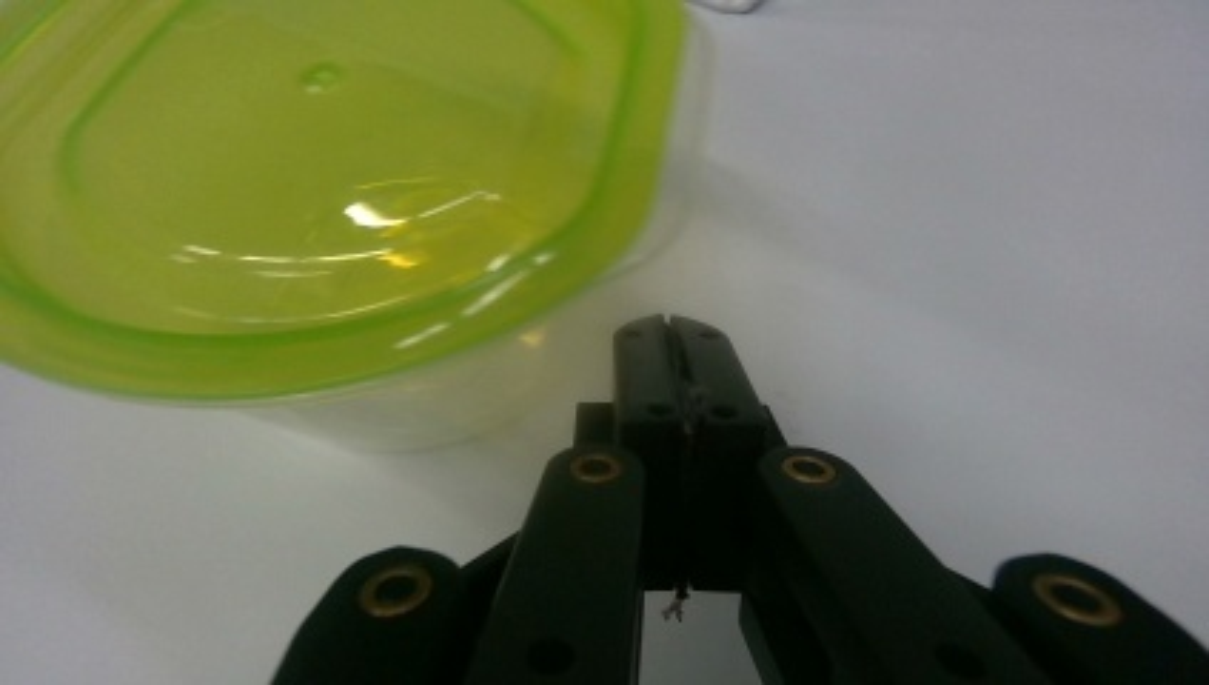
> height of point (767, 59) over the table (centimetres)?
About 0.0 centimetres
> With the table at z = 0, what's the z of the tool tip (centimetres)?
About 1.7 centimetres
